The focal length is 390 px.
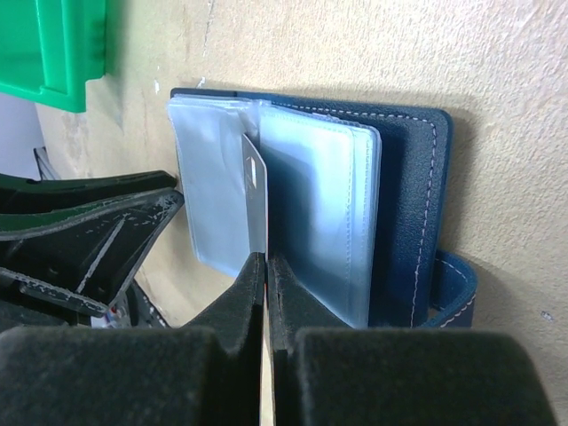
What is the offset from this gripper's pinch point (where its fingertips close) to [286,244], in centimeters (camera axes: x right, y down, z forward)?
(0.8, -0.5, 0.6)

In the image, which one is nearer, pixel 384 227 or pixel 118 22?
pixel 384 227

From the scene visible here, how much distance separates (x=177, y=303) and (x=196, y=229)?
13.3cm

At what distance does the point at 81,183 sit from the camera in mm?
226

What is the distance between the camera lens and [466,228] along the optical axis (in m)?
0.113

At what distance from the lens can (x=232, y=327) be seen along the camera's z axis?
0.076 m

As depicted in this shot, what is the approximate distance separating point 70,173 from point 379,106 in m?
0.492

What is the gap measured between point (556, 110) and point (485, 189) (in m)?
0.025

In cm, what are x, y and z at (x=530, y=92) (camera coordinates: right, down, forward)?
(5.7, -2.8, 9.1)

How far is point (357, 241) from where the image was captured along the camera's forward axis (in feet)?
0.403

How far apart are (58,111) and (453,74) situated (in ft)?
1.573

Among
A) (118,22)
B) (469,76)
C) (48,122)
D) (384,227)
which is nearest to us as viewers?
(469,76)

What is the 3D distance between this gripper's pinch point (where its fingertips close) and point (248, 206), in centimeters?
3.3

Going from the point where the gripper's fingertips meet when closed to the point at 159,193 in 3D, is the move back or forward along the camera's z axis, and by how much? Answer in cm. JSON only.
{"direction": "forward", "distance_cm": 7.0}

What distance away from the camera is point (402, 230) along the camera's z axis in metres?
0.117

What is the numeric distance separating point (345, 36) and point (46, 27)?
20.6 cm

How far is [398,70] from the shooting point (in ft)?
0.375

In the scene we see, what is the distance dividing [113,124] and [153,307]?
18.0 centimetres

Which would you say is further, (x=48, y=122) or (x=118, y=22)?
(x=48, y=122)

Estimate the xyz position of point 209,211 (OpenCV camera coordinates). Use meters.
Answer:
(-0.040, -0.001, 0.202)

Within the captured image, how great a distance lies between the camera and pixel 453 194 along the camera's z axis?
11.3 cm

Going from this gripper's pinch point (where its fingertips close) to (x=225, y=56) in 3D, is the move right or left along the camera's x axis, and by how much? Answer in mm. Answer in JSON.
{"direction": "left", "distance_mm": 20}

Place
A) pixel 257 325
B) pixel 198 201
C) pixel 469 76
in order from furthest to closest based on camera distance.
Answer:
pixel 198 201 → pixel 469 76 → pixel 257 325

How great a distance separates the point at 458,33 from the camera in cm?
9.9

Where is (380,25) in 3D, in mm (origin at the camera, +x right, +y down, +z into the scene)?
(28, -55, 114)

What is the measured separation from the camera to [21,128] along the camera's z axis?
60.3cm

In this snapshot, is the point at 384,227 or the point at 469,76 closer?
the point at 469,76
